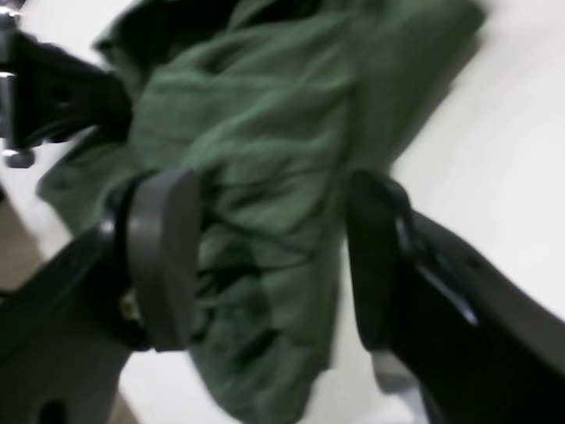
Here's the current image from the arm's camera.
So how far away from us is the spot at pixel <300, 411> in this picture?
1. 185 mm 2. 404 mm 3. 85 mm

1.

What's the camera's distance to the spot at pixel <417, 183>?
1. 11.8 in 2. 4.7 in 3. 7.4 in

3.

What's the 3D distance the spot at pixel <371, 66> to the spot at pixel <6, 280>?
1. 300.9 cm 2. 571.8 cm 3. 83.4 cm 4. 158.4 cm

4.

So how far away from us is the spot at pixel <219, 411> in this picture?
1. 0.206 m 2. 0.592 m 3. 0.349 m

1.

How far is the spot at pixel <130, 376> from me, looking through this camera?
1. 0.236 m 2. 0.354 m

1.

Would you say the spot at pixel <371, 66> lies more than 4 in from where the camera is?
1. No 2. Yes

2.

